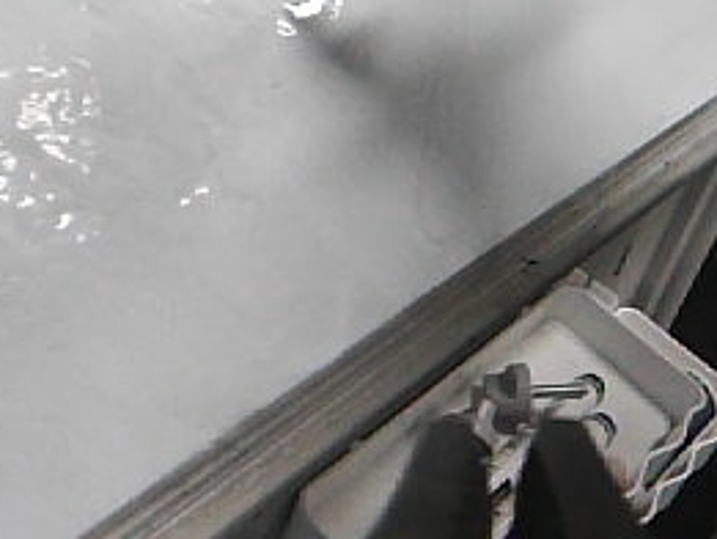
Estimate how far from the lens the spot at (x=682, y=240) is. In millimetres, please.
Looks like 718 millimetres.
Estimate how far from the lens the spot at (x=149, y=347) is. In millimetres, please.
Looks like 304 millimetres.
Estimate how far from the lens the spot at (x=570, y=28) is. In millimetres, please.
Looks like 430 millimetres.
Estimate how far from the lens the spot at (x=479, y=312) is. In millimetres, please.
Looks like 379 millimetres.
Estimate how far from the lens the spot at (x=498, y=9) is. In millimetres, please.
Looks like 403 millimetres.
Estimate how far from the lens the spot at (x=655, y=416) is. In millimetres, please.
Looks like 614 millimetres.
